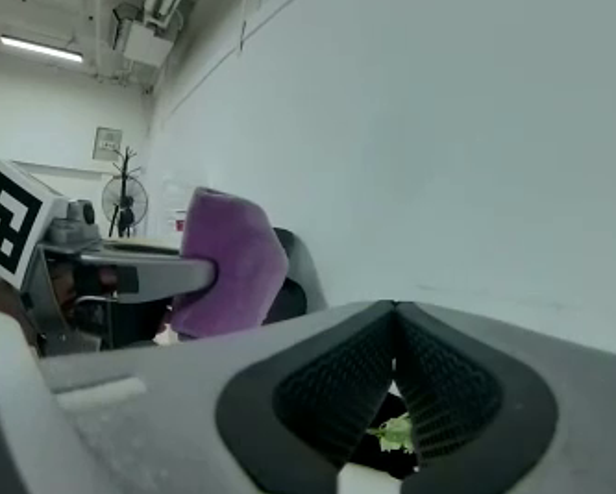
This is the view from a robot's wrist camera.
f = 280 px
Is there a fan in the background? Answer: Yes, there's a round fan in the background on the left.
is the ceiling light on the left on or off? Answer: on
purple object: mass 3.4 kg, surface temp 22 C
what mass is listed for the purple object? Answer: The purple object's listed mass is 3.4 kg.
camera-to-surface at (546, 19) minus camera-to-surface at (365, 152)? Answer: Approximately -426 mm
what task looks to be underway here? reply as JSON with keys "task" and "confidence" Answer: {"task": "using a gripper to handle a small light green leafy item", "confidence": "low"}
